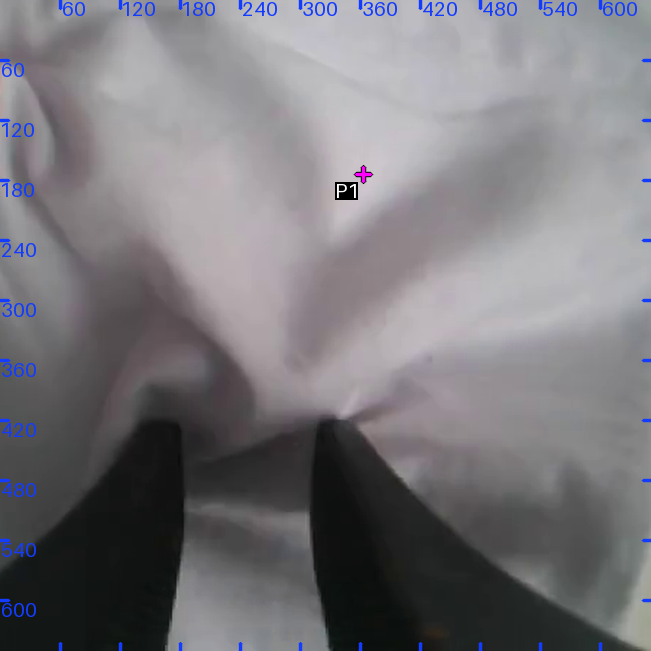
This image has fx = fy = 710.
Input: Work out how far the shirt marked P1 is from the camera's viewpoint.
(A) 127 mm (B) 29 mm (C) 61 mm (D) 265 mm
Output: (A)
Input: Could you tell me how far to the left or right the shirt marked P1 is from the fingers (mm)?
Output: 20 mm to the right
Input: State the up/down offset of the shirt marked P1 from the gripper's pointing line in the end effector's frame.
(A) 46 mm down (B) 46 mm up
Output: (B)
